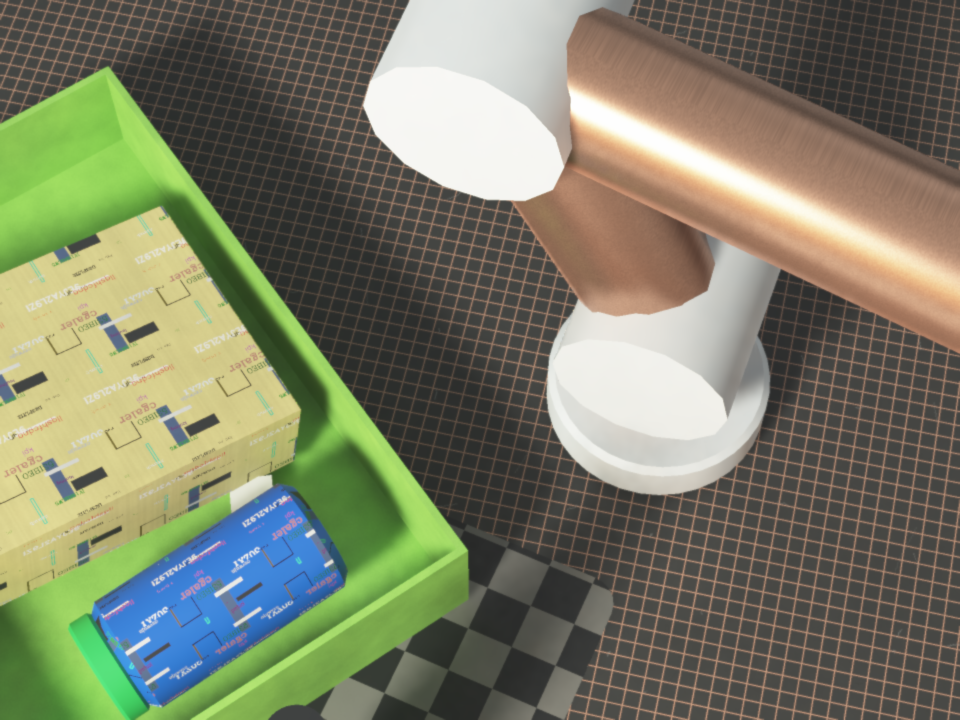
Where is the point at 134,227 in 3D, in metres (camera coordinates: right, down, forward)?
(-0.208, -0.080, 1.216)

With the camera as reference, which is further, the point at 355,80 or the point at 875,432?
the point at 355,80

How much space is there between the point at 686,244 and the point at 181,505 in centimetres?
33.2

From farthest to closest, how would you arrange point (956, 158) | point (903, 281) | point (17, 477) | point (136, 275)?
point (956, 158), point (136, 275), point (17, 477), point (903, 281)

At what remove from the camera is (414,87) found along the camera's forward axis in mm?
946

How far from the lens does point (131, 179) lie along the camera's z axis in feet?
4.33

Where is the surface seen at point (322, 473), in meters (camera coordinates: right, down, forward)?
(-0.095, 0.069, 1.222)

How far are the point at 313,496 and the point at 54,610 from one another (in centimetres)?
16.6

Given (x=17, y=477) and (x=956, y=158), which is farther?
(x=956, y=158)

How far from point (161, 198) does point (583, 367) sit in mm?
342

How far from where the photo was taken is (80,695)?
1.16 meters

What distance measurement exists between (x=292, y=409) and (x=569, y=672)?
0.724 feet

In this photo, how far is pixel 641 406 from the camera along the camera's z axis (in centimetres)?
114.1

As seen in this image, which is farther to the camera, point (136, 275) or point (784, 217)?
point (136, 275)

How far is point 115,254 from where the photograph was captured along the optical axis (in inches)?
47.38

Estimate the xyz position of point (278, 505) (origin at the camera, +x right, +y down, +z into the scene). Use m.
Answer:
(-0.113, 0.081, 1.130)

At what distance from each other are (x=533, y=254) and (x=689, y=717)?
0.32m

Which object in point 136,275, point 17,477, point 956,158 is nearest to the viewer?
point 17,477

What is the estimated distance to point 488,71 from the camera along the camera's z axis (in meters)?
0.92

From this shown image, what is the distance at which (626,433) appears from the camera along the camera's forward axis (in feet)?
3.94

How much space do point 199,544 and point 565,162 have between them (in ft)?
1.07

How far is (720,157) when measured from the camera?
938 mm

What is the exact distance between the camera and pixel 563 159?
955mm
